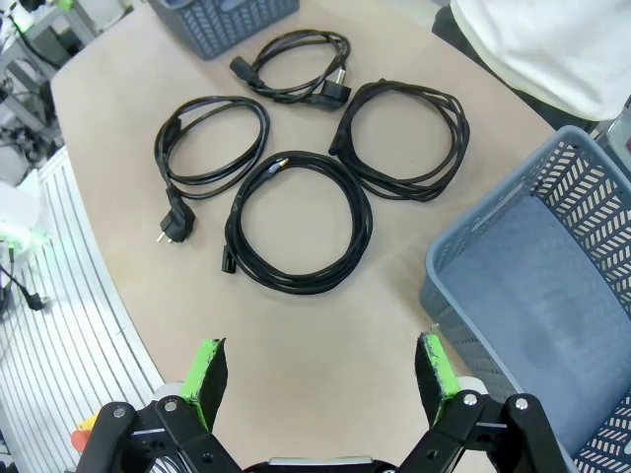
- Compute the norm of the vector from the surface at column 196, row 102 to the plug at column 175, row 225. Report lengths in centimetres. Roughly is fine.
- 19 cm
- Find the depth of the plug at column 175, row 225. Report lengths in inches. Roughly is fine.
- 16 in
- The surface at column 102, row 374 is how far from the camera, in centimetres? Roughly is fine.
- 53 cm
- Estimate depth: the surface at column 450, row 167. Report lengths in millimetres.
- 403 mm
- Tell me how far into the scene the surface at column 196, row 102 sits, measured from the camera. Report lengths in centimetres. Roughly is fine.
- 47 cm
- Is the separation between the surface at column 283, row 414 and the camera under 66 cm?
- Yes
